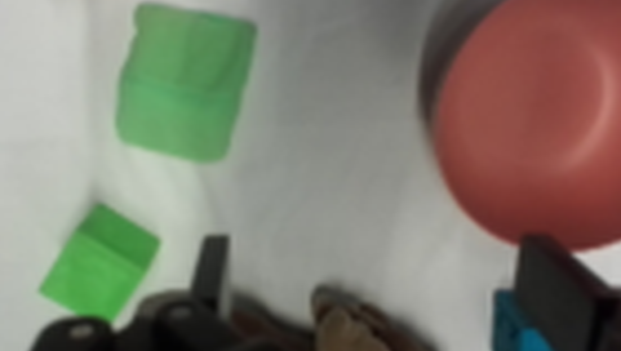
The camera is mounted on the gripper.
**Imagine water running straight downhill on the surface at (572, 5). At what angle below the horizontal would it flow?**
55°

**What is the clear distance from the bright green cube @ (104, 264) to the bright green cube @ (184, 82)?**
5.5 cm

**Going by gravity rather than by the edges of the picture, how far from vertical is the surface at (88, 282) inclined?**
90°

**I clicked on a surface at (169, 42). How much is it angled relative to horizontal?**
35°

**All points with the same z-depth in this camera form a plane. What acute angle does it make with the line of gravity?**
73°

